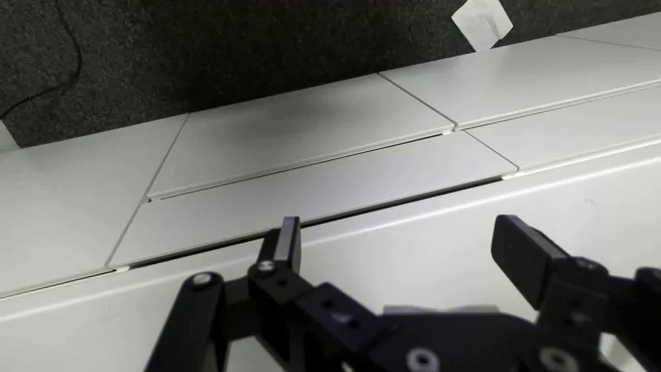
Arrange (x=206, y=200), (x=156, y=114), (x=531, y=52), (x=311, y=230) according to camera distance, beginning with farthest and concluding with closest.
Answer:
1. (x=156, y=114)
2. (x=531, y=52)
3. (x=206, y=200)
4. (x=311, y=230)

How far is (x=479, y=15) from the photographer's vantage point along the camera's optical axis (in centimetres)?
113.8

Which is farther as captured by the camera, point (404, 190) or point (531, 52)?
point (531, 52)

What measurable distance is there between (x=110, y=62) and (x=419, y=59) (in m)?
0.984

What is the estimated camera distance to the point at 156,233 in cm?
52.8

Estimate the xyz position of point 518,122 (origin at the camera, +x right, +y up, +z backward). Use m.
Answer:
(0.357, 0.116, -0.654)

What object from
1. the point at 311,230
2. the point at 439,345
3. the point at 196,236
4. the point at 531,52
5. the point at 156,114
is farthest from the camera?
the point at 156,114

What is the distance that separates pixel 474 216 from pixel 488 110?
13.71 inches

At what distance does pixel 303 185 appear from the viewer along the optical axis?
581 mm

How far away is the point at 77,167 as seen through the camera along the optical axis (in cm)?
86.9

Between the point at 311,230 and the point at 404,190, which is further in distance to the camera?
the point at 404,190

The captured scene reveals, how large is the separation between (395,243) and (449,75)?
2.340 ft

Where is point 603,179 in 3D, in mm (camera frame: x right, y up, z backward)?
(378, 8, -480)

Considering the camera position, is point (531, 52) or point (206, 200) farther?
point (531, 52)

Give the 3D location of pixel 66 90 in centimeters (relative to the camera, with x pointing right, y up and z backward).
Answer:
(-79.7, 29.3, -109.2)

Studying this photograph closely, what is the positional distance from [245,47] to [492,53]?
80.2 cm

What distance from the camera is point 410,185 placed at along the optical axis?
1.731ft

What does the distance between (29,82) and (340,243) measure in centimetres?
116.0

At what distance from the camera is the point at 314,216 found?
0.498 meters

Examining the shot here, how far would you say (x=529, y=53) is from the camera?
107.7cm

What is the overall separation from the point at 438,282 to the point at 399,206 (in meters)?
0.133

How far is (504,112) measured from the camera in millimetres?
700

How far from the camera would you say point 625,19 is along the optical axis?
1240 millimetres
